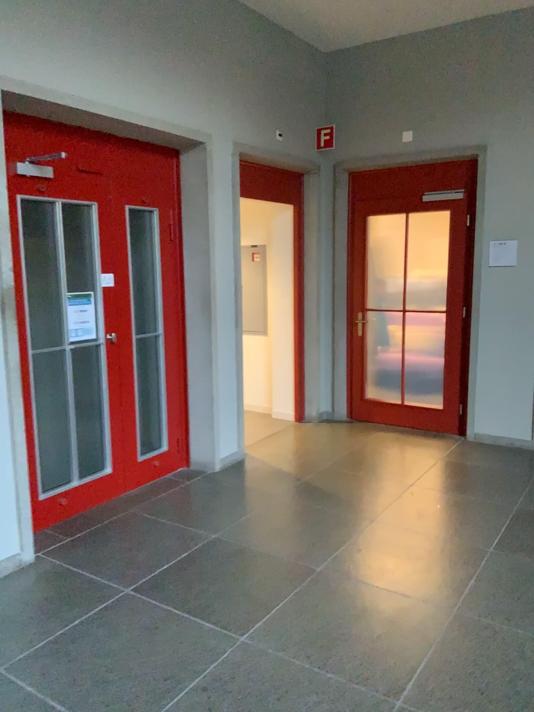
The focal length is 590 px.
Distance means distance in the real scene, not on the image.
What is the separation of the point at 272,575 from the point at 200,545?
1.67 ft

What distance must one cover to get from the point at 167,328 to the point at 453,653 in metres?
2.84

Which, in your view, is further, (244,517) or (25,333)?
(244,517)

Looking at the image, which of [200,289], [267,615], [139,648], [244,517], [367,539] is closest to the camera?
[139,648]

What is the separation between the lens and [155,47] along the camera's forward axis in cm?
370

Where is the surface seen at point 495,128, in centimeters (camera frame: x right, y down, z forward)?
(185, -177, 478)

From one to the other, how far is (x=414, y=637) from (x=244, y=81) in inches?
156

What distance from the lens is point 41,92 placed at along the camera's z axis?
3.03 m

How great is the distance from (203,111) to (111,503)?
2749 millimetres

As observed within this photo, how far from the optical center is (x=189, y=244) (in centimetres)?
426

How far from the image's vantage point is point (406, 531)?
136 inches

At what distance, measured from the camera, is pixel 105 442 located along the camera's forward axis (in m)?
3.94

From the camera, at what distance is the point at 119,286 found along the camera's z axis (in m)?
3.93

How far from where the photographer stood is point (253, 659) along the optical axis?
237cm

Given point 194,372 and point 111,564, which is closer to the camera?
point 111,564

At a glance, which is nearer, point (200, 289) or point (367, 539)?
point (367, 539)

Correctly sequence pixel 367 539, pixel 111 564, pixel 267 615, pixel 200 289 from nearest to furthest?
pixel 267 615
pixel 111 564
pixel 367 539
pixel 200 289

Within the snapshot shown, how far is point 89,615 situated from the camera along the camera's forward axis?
2.65 m

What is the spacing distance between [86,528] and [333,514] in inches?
58.9

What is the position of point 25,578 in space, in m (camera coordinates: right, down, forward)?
(-1.20, 1.15, 2.95)

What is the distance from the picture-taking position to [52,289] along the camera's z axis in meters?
3.50

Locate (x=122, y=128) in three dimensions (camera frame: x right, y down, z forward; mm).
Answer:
(-874, -1342, 3611)

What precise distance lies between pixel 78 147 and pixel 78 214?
394 millimetres
